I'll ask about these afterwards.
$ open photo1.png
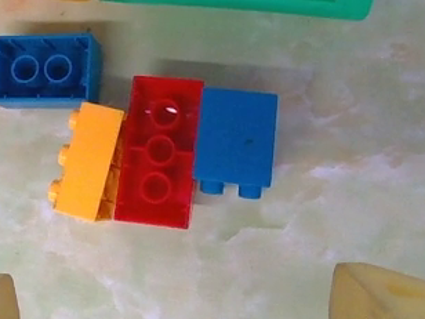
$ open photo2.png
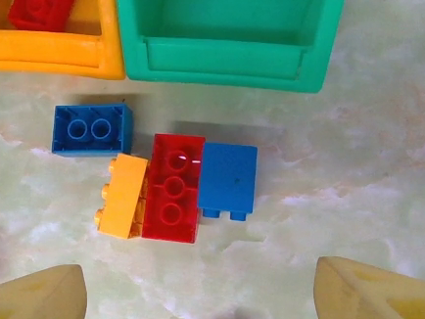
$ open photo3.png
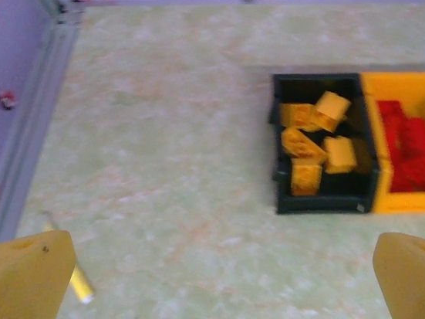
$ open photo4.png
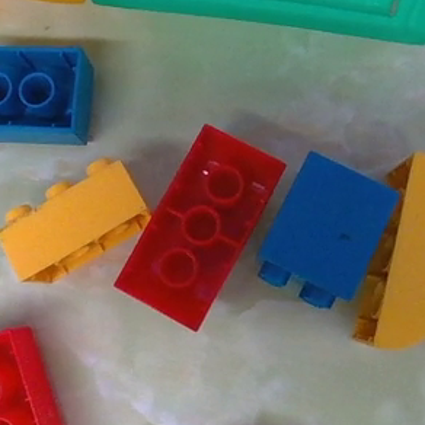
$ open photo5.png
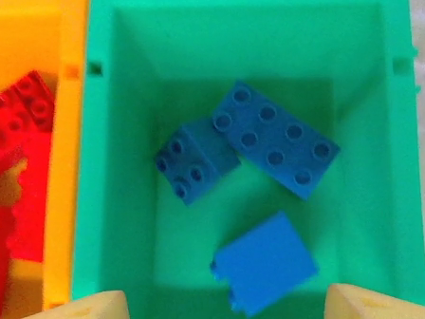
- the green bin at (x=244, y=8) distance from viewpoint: 5.5 inches
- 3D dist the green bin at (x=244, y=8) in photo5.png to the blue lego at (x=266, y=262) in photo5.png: 4.3 inches
